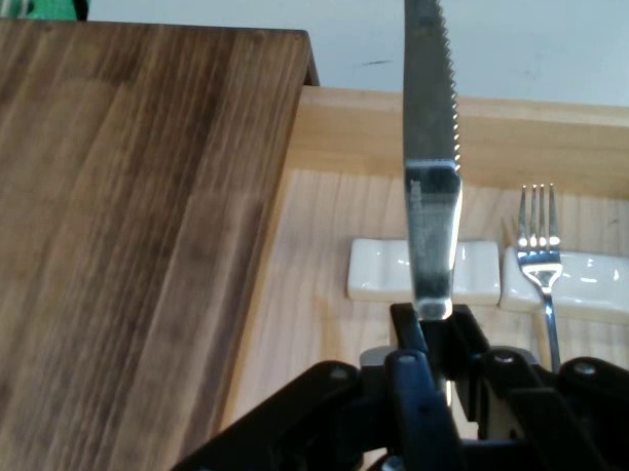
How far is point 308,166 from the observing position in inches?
19.69

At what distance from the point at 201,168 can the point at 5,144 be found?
0.463ft

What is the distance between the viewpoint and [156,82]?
42.5 cm

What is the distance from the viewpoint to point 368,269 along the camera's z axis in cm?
44.2

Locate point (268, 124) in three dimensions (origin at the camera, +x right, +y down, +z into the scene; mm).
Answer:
(-29, -71, 397)

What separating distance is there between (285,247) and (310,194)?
4.9 cm

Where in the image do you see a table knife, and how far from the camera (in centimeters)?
(432,152), 15.7 centimeters

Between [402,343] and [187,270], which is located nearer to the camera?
[402,343]

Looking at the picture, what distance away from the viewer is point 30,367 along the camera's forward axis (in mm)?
355

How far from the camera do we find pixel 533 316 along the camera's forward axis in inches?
16.81

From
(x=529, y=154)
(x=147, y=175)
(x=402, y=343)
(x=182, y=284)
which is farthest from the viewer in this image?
(x=529, y=154)

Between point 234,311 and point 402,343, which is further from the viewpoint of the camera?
point 234,311

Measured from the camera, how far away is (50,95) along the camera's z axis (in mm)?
435

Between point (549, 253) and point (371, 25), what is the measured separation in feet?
0.969

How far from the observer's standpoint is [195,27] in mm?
440

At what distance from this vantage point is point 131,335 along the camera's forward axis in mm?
354

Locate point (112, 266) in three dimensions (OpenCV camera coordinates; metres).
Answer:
(-0.120, 0.018, 0.374)

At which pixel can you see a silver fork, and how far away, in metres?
(541, 244), 0.421 metres

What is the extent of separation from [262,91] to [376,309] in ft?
0.567
